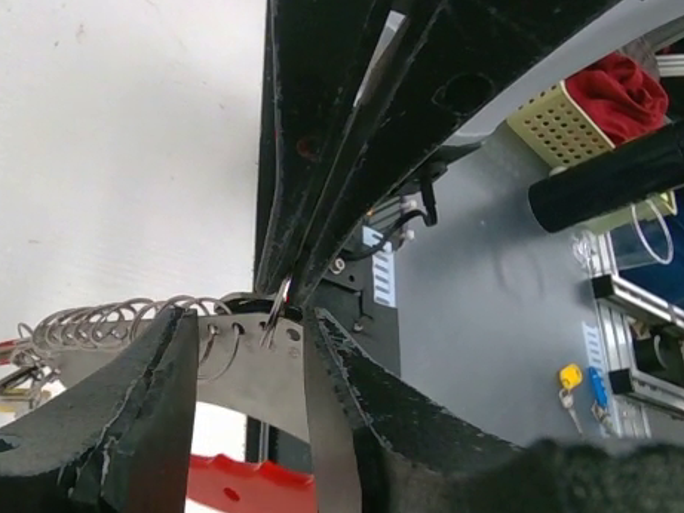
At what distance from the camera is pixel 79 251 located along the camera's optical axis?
0.403 meters

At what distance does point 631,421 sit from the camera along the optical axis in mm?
840

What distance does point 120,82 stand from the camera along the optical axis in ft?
1.540

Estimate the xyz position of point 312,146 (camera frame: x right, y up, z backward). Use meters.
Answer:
(-0.006, 0.023, -0.131)

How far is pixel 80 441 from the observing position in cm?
7.1

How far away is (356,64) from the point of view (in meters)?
0.115

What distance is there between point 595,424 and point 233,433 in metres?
0.498

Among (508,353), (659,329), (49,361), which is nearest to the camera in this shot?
(49,361)

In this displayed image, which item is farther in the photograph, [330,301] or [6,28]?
[330,301]

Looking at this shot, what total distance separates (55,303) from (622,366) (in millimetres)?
729

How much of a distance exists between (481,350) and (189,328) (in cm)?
57.9

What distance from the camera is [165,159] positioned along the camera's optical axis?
0.475 m

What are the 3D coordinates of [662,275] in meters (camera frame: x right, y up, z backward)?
(0.468, -0.026, -1.020)

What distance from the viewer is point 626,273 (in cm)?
99.3

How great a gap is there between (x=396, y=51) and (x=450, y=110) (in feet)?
0.048

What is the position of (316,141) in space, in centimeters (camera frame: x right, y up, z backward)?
(-0.5, 2.3, -13.0)

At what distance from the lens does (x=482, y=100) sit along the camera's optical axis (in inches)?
4.59

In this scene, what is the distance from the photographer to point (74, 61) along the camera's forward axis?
447mm

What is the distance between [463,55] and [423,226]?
1.871ft

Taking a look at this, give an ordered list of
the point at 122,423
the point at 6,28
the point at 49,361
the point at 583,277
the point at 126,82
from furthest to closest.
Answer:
the point at 583,277 > the point at 126,82 > the point at 6,28 > the point at 49,361 > the point at 122,423

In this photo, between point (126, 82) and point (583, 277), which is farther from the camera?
point (583, 277)

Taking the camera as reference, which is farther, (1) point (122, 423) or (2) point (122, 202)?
(2) point (122, 202)

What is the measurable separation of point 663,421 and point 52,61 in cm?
86.5
